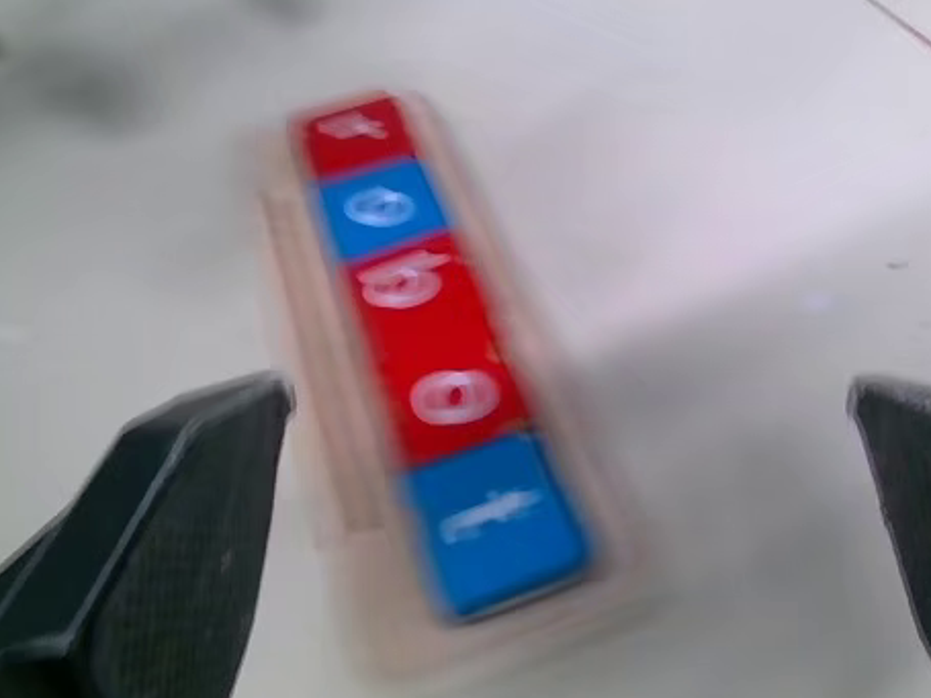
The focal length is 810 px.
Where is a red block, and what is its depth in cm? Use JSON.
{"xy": [355, 138], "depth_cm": 23.3}
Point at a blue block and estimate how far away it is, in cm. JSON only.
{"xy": [504, 537], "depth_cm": 16.4}
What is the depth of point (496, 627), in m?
0.156
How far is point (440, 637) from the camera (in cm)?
15.6
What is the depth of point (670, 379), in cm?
18.8
